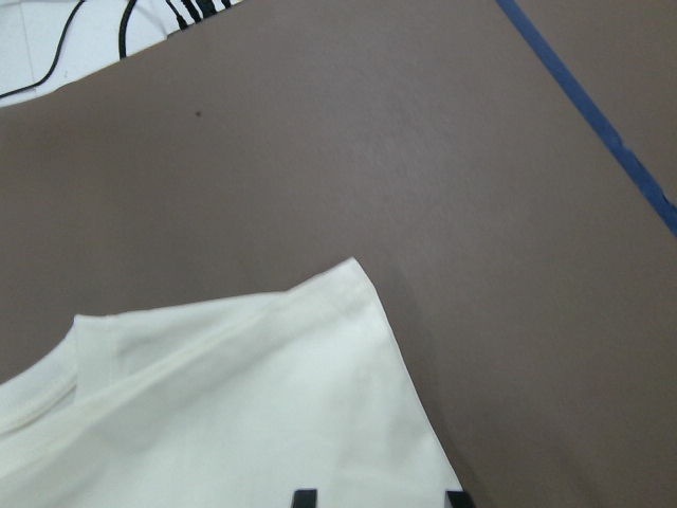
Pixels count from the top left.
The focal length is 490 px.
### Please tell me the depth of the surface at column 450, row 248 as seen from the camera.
268 millimeters

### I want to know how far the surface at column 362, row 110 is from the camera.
311 millimeters

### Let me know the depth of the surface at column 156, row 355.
275 millimeters

